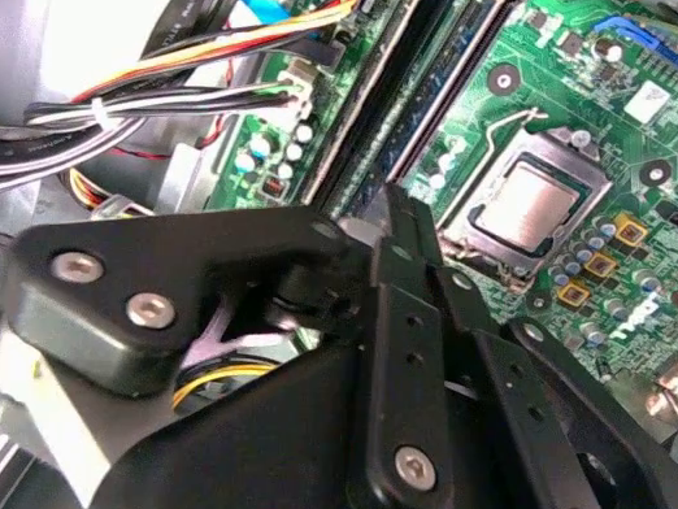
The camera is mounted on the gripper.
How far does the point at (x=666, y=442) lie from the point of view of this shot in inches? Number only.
8.1
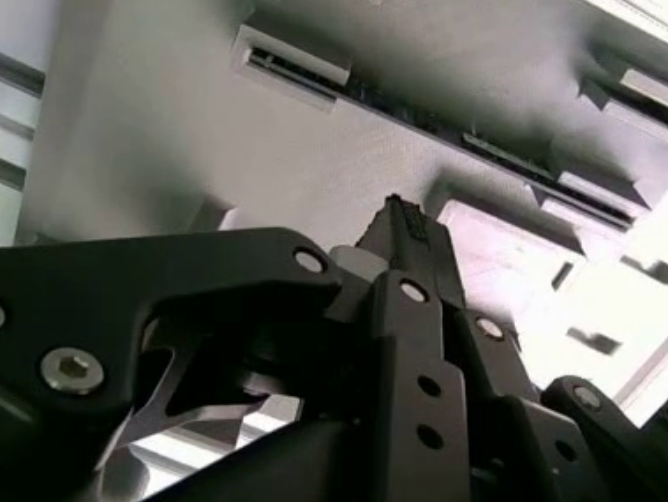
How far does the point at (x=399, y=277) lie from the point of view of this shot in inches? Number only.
5.0
